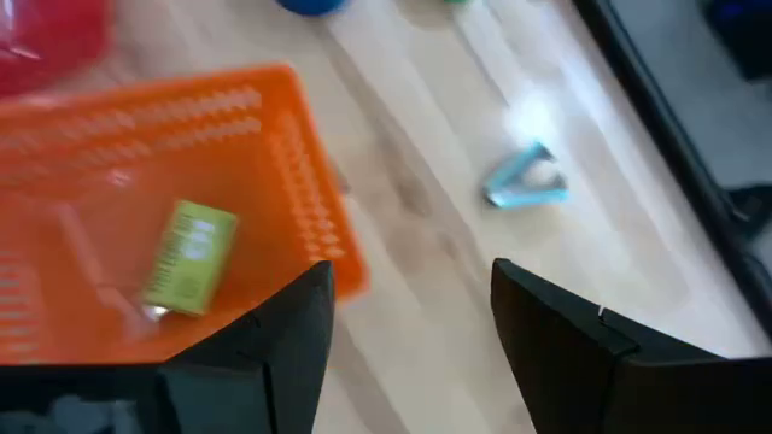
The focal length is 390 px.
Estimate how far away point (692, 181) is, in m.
0.354
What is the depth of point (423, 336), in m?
0.241
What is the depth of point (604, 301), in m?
0.294
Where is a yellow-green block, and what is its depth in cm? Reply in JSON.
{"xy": [187, 261], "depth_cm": 18.8}
